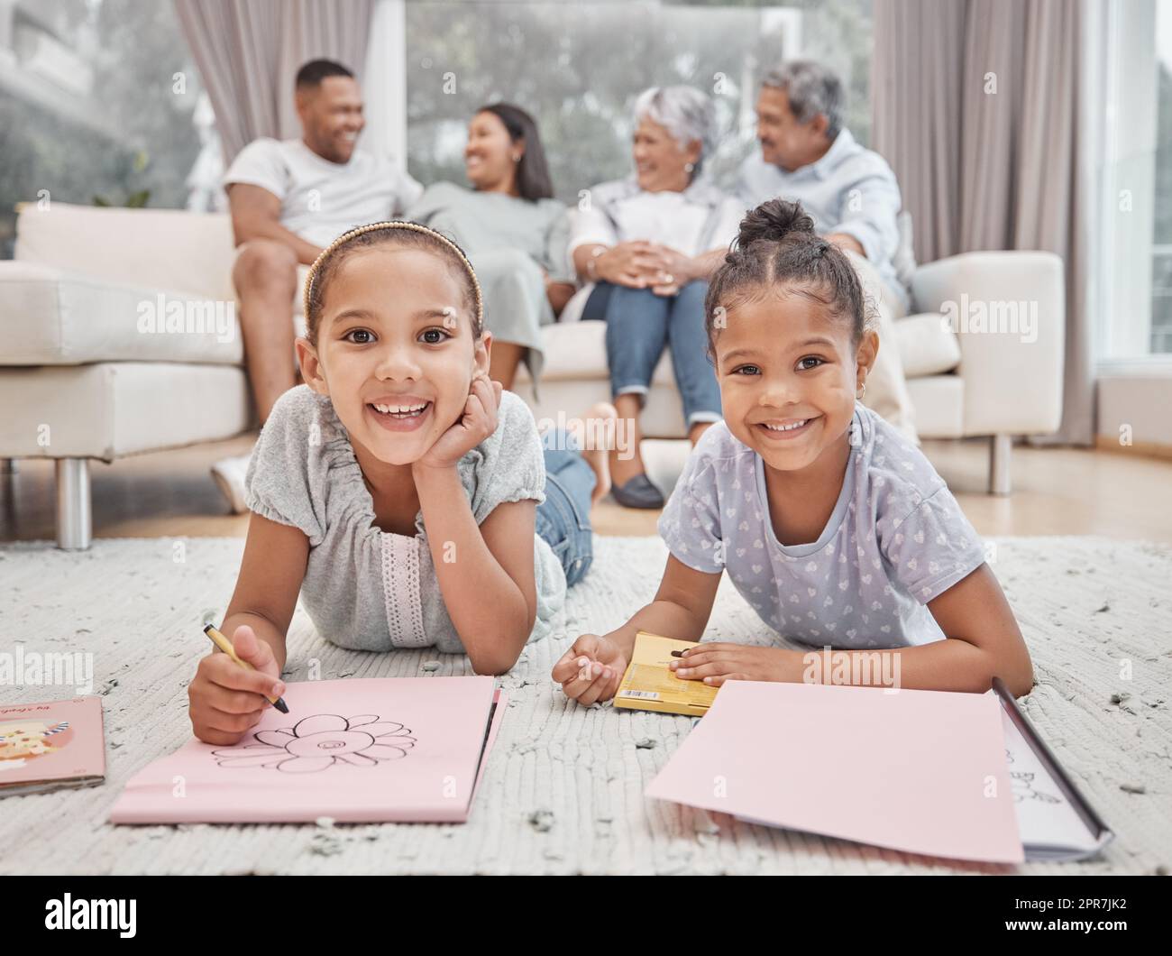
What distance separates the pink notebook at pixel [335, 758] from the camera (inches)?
47.2 in.
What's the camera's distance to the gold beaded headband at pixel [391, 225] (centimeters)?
140.3 cm.
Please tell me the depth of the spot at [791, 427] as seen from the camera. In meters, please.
1.376 m.
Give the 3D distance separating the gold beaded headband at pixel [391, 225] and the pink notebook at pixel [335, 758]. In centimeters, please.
48.1 cm.
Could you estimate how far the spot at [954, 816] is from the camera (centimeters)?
109.2 cm.
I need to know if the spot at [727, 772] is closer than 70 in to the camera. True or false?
True.
